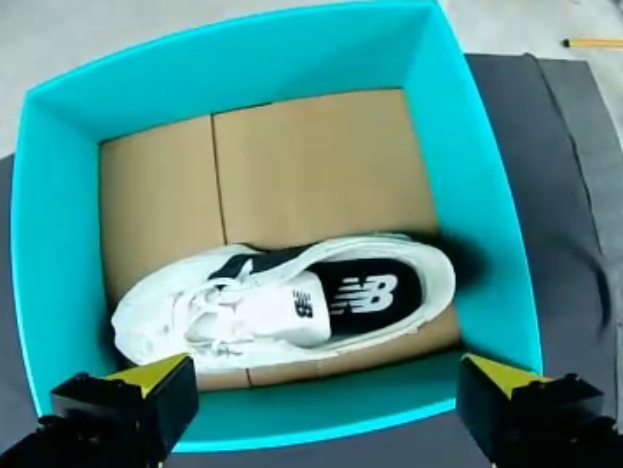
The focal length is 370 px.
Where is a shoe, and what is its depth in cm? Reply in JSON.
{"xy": [234, 308], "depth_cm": 25.6}
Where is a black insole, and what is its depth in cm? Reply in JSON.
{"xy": [374, 294], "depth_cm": 28.8}
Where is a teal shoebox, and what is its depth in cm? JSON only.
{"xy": [334, 49], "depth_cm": 29.6}
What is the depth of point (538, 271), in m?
0.356
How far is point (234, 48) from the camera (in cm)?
26.7
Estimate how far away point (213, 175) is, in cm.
35.6
